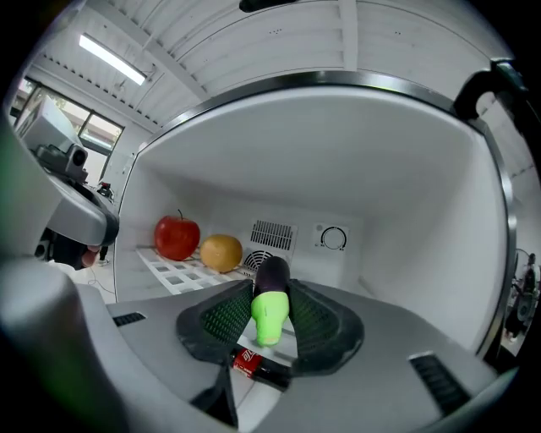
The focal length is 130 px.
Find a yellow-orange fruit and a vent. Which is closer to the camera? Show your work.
Yellow-orange fruit: at (221, 251), depth ≈ 16.9 cm
Vent: at (272, 233), depth ≈ 25.5 cm
Depths: 16.9 < 25.5
Answer: yellow-orange fruit
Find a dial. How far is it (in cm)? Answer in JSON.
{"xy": [334, 238], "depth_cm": 21.0}
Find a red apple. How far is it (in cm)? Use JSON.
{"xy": [176, 238], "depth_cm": 16.7}
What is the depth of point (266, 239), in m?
0.258
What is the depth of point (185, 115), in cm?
8.5
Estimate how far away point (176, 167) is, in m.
0.166
